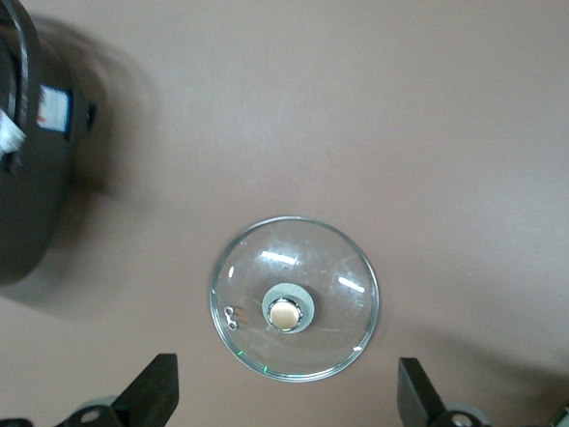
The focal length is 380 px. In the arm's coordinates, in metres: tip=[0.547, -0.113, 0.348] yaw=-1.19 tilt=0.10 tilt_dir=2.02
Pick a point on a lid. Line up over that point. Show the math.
Lid: pixel (295, 289)
Going straight down, the gripper lands at: (331, 256)
Offset right in the image ≈ -0.048 m
Offset up in the image ≈ -0.041 m
Image right, in the arm's axes = (cos(yaw), sin(yaw)) = (cos(-1.19), sin(-1.19)) = (0.372, -0.928)
Image up, in the arm's axes = (-sin(yaw), cos(yaw)) = (0.928, 0.372)
Move = offset right · image right + offset up · image up = -0.048 · (0.372, -0.928) + (-0.041) · (0.928, 0.372) = (-0.056, 0.029) m
Target = tip + move = (0.547, -0.113) + (-0.056, 0.029) = (0.491, -0.084) m
Length of the move = √((-0.056)² + 0.029²) = 0.063 m
Lined up before moving (within 0.02 m)? 0.063 ≥ 0.02, so no
